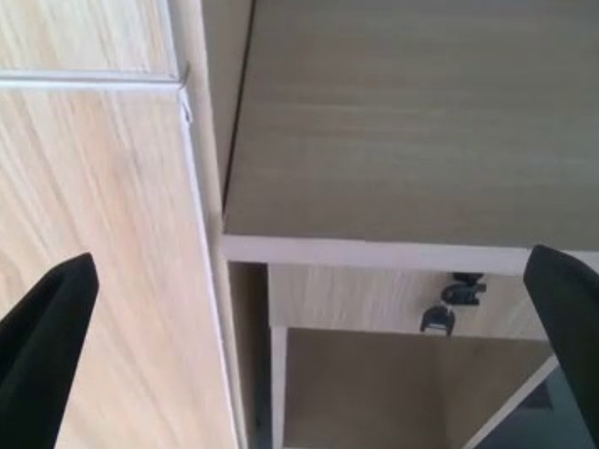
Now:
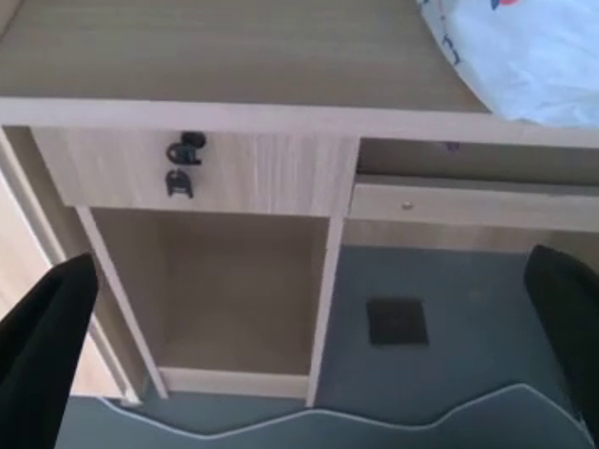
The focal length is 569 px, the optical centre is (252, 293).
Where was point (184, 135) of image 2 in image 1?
[457, 276]
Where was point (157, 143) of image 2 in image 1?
[423, 282]
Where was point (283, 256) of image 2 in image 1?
hidden
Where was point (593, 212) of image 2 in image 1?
out of view
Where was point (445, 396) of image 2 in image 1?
out of view
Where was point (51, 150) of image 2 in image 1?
[281, 283]
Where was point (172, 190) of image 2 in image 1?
[426, 325]
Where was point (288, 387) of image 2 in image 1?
out of view
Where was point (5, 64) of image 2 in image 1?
[253, 189]
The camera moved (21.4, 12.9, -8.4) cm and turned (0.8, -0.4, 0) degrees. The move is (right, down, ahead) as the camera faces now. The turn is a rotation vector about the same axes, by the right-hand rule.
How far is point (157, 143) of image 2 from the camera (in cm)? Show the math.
In image 1: (423, 282)
Lens distortion: small
Without the rotation = (423, 282) rotated by (-0.8, 0.4, 0) degrees = (427, 290)
Shift in x = 427 - 157 = 270 px
Pixels from centre = 427 - 252 = 175 px
Depth = (focal length * move right - pixels from centre * move ahead) / shift = (569 * 21.4 - 175 * (-8.4)) / 270 = (12176.6 - (-1470)) / 270 = 13646.6 / 270 = 50.5 cm
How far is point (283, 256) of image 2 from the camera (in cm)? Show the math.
In image 1: hidden, so can't triangulate
Depth: about 111.2 cm
